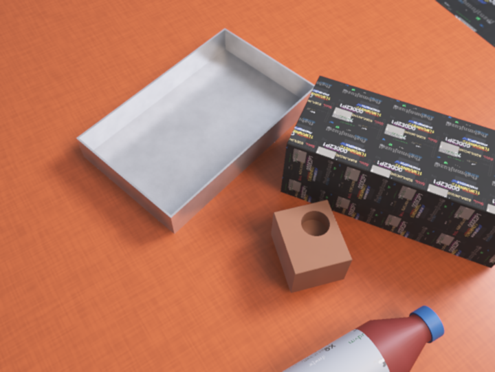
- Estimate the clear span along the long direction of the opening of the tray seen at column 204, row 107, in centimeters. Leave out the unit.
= 23
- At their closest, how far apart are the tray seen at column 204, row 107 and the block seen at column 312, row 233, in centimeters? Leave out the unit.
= 7
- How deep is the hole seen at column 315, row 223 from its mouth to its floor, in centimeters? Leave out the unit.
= 2
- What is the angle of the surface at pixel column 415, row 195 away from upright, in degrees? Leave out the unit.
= 0
